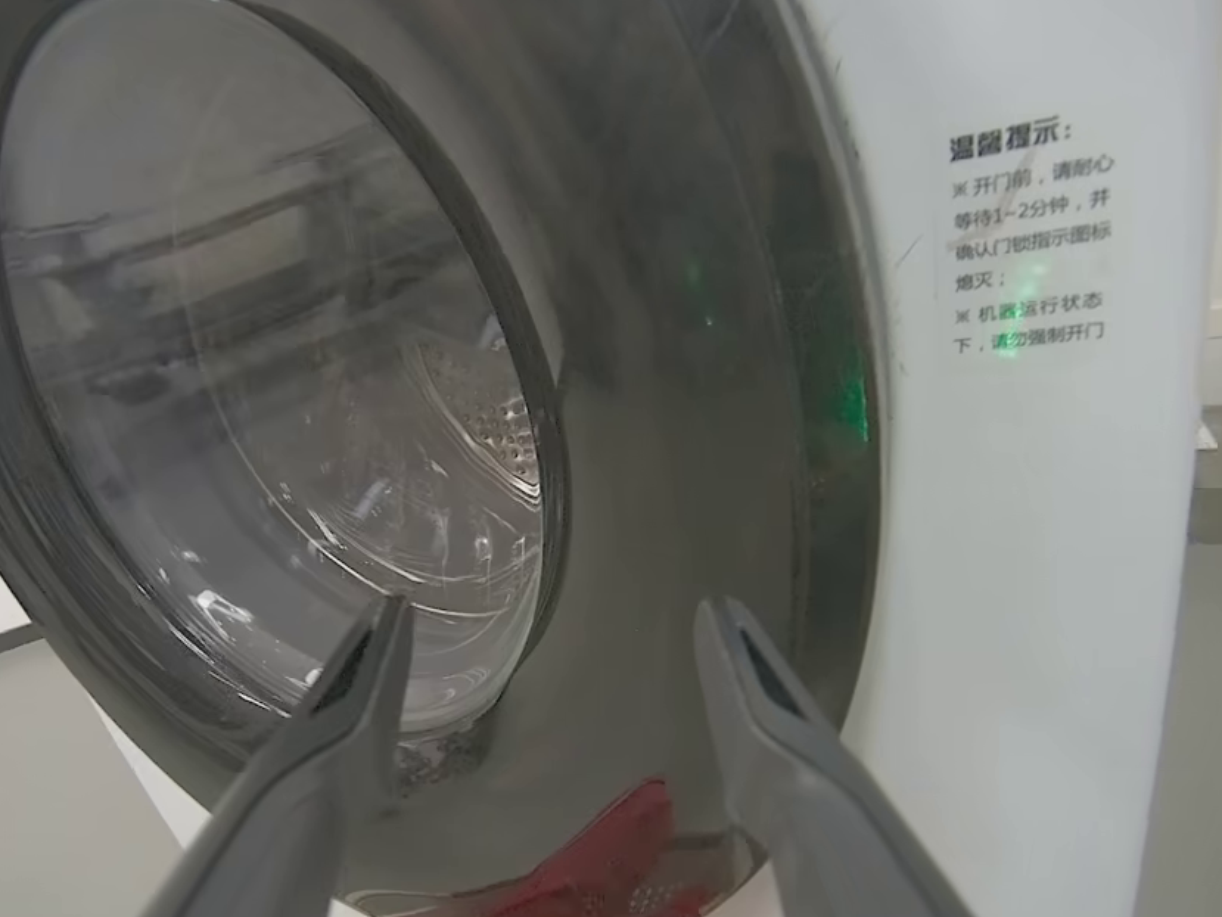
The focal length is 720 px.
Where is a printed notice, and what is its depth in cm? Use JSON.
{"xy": [1028, 211], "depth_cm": 15.1}
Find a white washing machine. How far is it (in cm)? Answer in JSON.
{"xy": [563, 300], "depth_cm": 17.3}
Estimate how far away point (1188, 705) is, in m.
0.633
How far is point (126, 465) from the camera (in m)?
0.397
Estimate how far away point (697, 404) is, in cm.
16.6
